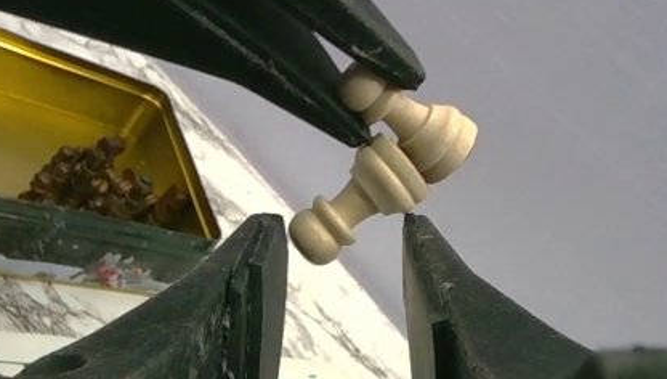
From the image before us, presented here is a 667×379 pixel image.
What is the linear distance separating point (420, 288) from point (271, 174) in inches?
23.22

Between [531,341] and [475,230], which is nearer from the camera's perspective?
[531,341]

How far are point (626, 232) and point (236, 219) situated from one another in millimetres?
318

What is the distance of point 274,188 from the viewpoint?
2.239ft

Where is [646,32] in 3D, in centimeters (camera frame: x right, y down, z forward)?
(24.4, -12.1, 52.1)

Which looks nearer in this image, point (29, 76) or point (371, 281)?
point (29, 76)

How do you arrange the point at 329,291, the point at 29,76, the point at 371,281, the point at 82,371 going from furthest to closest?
the point at 371,281
the point at 329,291
the point at 29,76
the point at 82,371

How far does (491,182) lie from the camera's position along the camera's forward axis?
59.2 cm

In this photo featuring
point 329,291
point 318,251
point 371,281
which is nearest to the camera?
point 318,251

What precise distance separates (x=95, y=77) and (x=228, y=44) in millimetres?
436

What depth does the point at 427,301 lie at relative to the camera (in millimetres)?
95

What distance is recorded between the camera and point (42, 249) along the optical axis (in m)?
0.392

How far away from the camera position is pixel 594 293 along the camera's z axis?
1.861 feet

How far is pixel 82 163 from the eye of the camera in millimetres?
458

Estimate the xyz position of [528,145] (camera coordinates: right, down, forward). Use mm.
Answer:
(164, -37, 574)

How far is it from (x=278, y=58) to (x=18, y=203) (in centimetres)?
28.3

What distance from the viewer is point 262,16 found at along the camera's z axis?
0.124 meters

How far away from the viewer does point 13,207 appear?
363 millimetres

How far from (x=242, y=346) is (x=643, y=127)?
51.3 centimetres

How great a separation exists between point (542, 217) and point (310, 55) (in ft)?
1.591

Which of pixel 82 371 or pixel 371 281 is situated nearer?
pixel 82 371

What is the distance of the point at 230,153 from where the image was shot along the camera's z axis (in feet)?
2.236

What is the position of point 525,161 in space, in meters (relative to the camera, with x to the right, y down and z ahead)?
(0.161, -0.024, 0.577)
